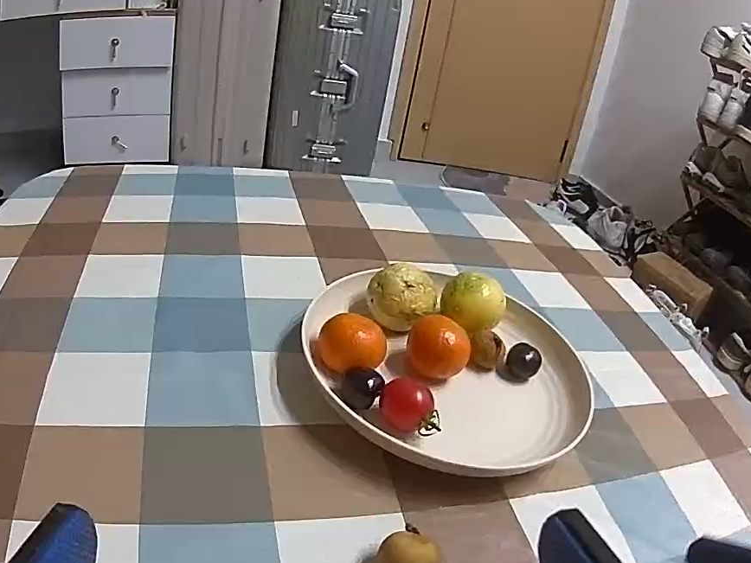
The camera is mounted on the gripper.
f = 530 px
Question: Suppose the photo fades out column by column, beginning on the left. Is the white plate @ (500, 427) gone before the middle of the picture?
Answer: no

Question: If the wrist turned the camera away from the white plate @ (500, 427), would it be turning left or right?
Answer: left

